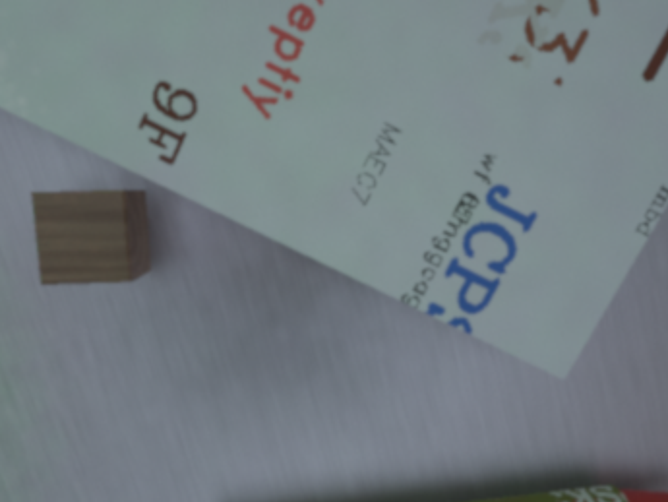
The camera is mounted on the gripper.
lens-to-pixel (x=386, y=411) distance - 14.5 cm
the book @ (x=359, y=31) distance to camera - 12.1 cm
pixel (x=272, y=324) camera distance - 14.0 cm
the cube @ (x=91, y=235) ↔ the book @ (x=359, y=31) distance - 7.2 cm
measured depth of pixel (x=318, y=125) - 12.2 cm
straight-line distance pixel (x=272, y=324) to pixel (x=386, y=411) - 3.9 cm
depth to the cube @ (x=91, y=235) - 11.3 cm
